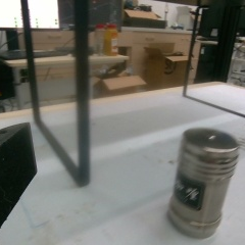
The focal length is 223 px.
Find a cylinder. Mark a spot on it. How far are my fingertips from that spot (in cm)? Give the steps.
Where the fingertips would meet: at (139, 137), depth ≈ 11.4 cm
Cylinder: at (203, 181), depth ≈ 15.4 cm
Ahead = object depth - fingertip depth = 15.4 - 11.4 = 4.0 cm
Right of the fingertips ≈ 4.8 cm
Down from the fingertips ≈ 3.3 cm
Straight-line distance = √(ahead² + right² + down²) = √(4.0² + 4.8² + 3.3²) = 7.1 cm
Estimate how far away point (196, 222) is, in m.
0.169
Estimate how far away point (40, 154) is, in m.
0.281
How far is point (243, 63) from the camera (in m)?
2.523
